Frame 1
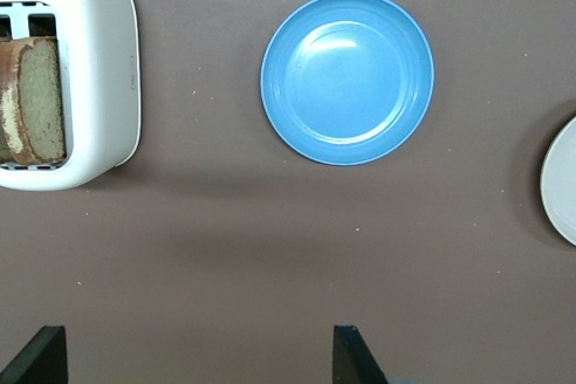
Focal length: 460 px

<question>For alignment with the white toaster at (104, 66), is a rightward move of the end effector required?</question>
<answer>No.</answer>
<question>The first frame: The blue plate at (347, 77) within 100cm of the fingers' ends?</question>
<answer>Yes.</answer>
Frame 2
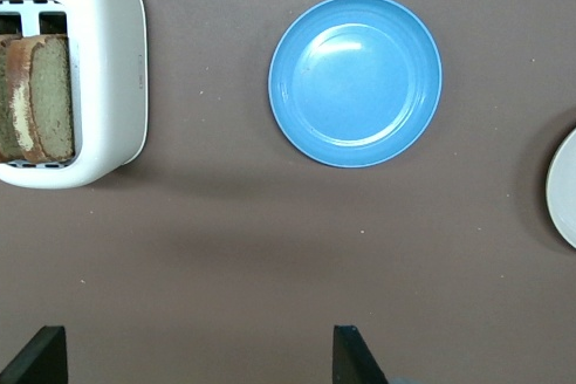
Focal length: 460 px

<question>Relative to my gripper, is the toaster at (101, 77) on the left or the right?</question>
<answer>Left.</answer>
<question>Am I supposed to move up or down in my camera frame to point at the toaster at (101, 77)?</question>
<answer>Up.</answer>
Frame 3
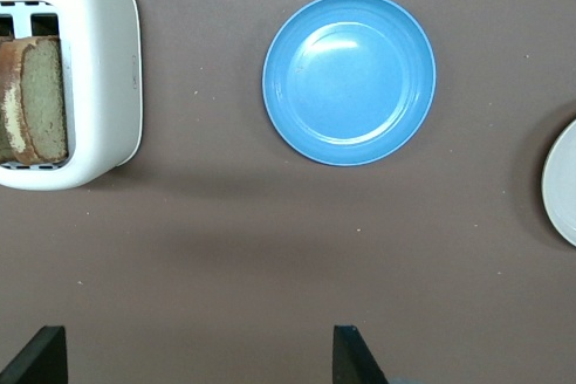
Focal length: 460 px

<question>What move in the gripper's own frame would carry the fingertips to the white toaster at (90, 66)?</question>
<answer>Left by 11.5cm, up by 12.9cm, forward by 25.3cm.</answer>
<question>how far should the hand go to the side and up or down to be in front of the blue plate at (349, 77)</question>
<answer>Right by 15.2cm, up by 13.2cm.</answer>
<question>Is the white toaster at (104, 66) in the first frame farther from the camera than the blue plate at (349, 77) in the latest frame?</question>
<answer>No.</answer>
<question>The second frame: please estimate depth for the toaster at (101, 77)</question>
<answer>About 40.9cm.</answer>
